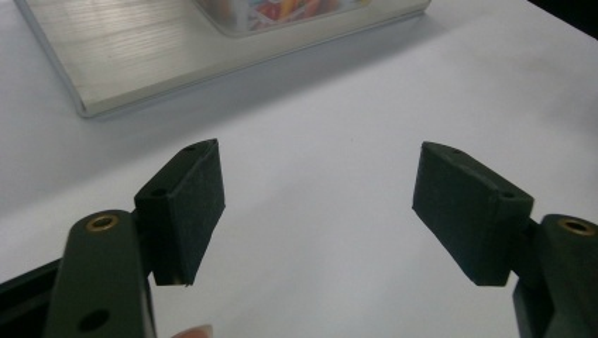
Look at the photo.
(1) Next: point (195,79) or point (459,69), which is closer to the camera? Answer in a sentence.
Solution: The nearer one is point (195,79).
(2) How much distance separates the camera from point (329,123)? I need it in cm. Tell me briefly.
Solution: Roughly 25.1 cm.
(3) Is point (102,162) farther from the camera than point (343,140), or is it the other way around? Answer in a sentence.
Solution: I'd go with point (343,140).
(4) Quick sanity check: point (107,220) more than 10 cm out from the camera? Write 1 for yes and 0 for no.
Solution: 0
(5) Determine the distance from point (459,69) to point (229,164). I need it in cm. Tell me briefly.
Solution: Estimated: 27.6 cm.
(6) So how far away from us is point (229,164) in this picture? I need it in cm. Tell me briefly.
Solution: About 21.1 cm from the camera.
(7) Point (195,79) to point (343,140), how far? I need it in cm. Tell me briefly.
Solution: roughly 12.6 cm
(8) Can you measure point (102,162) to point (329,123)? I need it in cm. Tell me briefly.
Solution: ~16.4 cm
